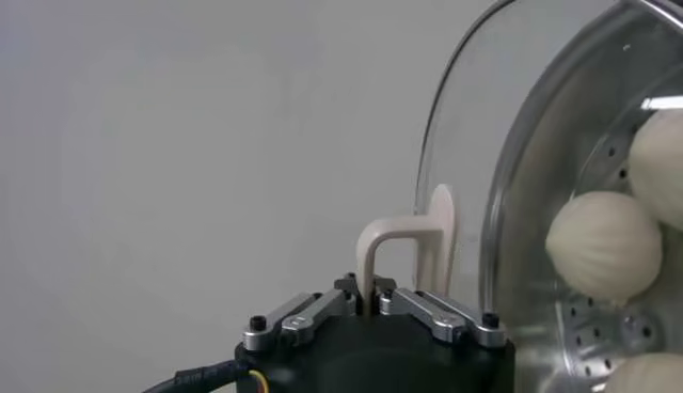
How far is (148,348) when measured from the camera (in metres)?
0.580

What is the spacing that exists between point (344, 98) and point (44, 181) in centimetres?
48.6

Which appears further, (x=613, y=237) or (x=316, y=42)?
(x=316, y=42)

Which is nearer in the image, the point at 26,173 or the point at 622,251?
the point at 622,251

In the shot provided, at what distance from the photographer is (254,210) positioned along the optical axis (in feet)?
1.760

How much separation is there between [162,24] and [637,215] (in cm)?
59.4

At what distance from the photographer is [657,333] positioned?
243 millimetres

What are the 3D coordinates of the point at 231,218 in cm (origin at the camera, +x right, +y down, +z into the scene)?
(-17.5, 2.9, 54.0)

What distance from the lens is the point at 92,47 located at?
51.1 cm

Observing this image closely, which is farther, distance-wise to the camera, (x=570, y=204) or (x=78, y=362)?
(x=78, y=362)

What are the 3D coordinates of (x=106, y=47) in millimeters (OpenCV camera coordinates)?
(-351, -223, 510)

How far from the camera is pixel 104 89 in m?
0.519

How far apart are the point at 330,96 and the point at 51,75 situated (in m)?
0.419

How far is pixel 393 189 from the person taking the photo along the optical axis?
52.4 cm

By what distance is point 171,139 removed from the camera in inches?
20.72

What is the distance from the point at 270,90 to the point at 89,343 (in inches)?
20.39

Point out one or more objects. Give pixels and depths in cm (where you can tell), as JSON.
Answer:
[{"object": "buns", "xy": [603, 245], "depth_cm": 23.7}, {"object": "lid handle", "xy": [403, 226]}]

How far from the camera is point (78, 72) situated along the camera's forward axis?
517 millimetres
